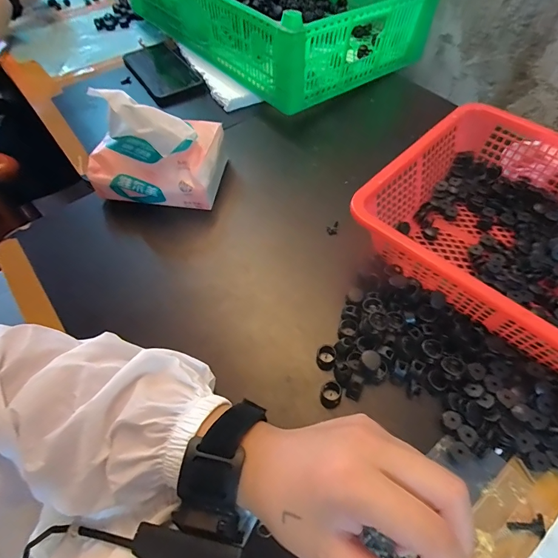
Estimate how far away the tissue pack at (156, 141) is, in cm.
39.4
